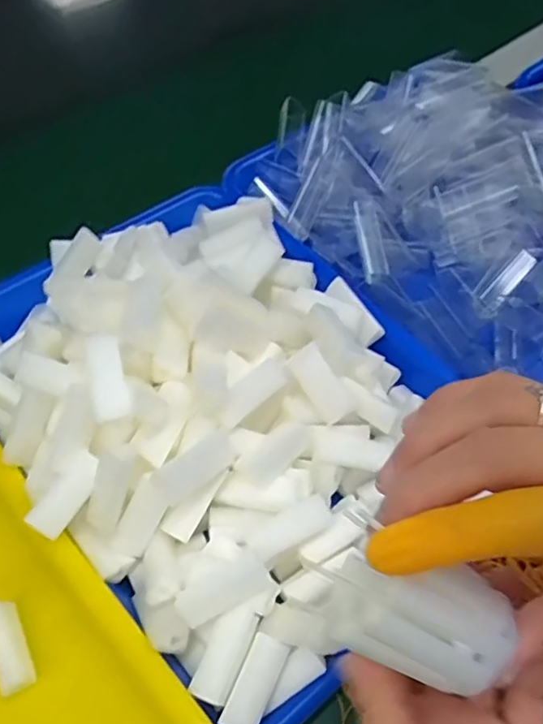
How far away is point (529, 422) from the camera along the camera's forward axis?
0.611 feet

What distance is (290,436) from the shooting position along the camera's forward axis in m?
0.34

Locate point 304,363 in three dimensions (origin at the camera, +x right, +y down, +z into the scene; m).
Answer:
(0.020, 0.003, 0.349)

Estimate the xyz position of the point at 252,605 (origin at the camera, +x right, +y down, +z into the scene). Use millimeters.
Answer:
(-10, 119, 279)

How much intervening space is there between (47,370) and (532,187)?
368 mm

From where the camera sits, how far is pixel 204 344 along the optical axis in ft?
1.13

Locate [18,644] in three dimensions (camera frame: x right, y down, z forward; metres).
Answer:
(-0.126, 0.142, 0.292)

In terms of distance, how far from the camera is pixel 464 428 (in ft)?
0.62

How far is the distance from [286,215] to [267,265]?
7.3 centimetres

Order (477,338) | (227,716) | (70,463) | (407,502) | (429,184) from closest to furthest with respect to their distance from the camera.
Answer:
(407,502) < (227,716) < (70,463) < (477,338) < (429,184)

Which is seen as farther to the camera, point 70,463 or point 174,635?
point 70,463

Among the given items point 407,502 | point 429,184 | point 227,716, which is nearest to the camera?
point 407,502

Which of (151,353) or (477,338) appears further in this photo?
(477,338)

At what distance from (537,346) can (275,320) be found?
7.41 inches

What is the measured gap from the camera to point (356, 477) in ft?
1.15

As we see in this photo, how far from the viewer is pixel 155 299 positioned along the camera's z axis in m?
0.36

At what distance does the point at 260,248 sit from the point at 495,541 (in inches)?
11.66

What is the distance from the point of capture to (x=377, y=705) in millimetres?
190

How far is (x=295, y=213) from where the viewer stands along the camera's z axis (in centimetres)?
48.7

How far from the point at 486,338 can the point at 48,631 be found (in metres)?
0.33

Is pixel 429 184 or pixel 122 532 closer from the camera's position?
pixel 122 532

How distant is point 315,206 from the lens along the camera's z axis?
483mm

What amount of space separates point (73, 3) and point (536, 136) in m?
2.34
